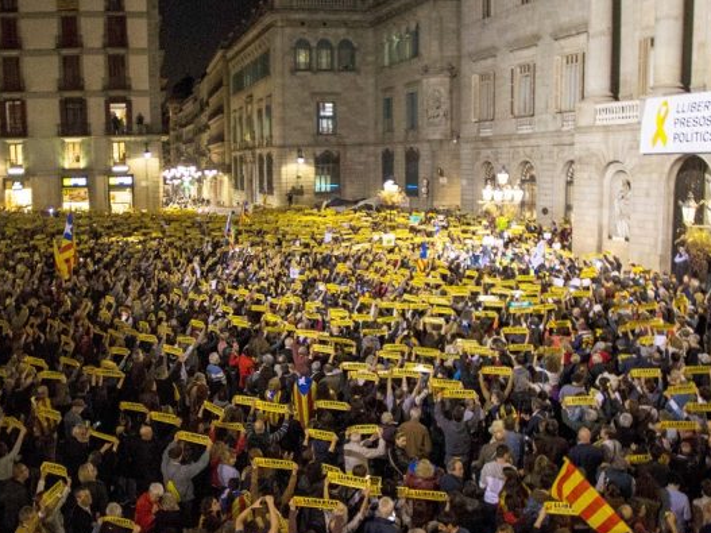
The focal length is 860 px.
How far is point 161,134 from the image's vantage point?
201 ft

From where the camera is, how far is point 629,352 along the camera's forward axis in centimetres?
1412

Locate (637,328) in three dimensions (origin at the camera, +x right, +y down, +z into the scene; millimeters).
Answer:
(4948, 1111, 16042)

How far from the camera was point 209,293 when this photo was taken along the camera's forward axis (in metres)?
18.2

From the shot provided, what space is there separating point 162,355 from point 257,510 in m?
5.85

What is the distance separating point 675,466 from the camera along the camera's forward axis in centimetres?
960

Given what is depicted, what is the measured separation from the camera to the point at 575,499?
761cm

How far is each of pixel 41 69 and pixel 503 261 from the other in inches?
1787

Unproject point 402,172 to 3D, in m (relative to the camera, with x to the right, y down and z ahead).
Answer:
(2.96, -6.15, 57.01)

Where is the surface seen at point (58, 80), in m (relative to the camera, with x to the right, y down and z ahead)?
(-21.09, -13.27, 59.11)

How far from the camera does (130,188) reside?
6053 cm

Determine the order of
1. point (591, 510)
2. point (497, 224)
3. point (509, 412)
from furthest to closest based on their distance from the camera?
point (497, 224) > point (509, 412) > point (591, 510)

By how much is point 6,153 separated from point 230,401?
174 feet

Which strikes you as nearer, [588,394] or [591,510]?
[591,510]

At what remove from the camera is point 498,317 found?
57.4ft

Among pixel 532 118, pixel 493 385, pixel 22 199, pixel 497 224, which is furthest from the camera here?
pixel 22 199

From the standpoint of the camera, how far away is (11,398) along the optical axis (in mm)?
11229

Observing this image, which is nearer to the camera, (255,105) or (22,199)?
(22,199)

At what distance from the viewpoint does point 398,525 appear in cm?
778

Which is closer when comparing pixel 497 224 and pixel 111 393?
pixel 111 393

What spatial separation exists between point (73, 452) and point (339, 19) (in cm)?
5702

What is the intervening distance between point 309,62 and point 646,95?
36.8m

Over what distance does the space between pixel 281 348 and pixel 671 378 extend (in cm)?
562
